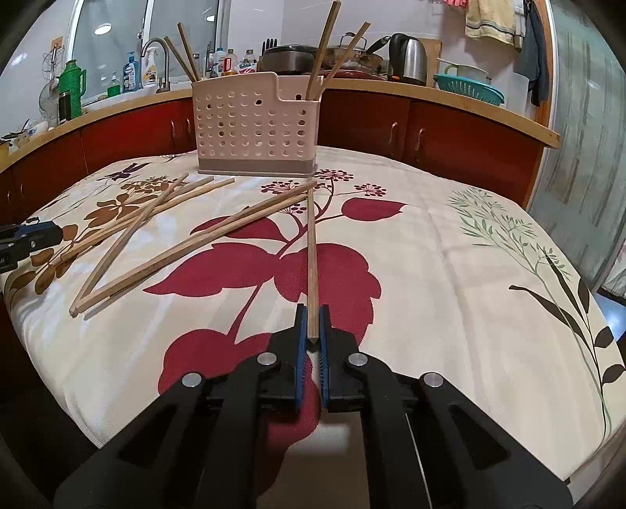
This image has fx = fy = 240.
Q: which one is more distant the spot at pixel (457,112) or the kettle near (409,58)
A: The kettle near (409,58), I'd say.
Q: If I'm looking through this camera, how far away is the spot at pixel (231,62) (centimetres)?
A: Around 102.4 cm.
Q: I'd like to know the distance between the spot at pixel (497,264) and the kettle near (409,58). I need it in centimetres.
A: I get 79.7 cm.
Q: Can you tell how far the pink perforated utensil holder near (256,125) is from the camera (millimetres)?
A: Roughly 283 mm from the viewpoint.
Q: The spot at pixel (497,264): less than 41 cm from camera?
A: Yes
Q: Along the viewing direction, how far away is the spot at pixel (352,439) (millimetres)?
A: The spot at pixel (352,439) sits about 78 mm away.
